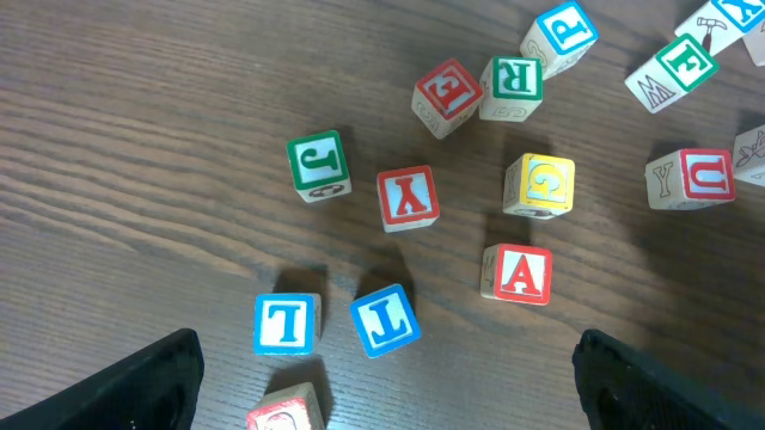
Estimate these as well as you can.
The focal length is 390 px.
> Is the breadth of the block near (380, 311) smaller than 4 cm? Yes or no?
yes
